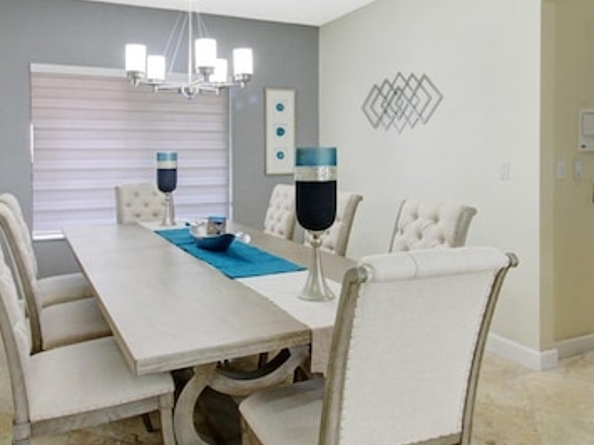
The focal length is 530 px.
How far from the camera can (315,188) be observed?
5.74 ft

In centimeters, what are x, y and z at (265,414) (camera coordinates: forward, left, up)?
(162, 10, -57)

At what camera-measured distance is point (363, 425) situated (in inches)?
52.4

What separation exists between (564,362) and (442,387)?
7.59ft

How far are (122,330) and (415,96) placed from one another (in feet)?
10.1

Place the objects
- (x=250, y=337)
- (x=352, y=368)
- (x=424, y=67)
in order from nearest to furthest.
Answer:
1. (x=352, y=368)
2. (x=250, y=337)
3. (x=424, y=67)

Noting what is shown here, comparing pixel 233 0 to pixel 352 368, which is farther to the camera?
pixel 233 0

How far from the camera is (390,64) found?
4205 millimetres

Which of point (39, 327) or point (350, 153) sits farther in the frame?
point (350, 153)

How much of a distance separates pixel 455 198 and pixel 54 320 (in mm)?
2619

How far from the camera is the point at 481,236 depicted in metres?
3.51

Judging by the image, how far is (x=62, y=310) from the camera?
268 cm

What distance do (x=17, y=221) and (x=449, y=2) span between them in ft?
9.92

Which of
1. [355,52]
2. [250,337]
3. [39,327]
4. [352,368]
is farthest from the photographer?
[355,52]

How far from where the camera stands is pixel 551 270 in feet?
10.6

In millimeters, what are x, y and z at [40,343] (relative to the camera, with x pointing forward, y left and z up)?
(2338, 1141, -535)

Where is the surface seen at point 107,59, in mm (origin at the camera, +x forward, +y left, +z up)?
(4279, 1593, 1374)

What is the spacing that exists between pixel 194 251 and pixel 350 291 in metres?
1.68

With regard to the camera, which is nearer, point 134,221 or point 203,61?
point 203,61

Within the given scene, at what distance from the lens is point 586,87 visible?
331 cm

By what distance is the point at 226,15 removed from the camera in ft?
15.4

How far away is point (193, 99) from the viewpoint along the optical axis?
15.7ft

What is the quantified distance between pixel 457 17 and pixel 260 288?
2.51m
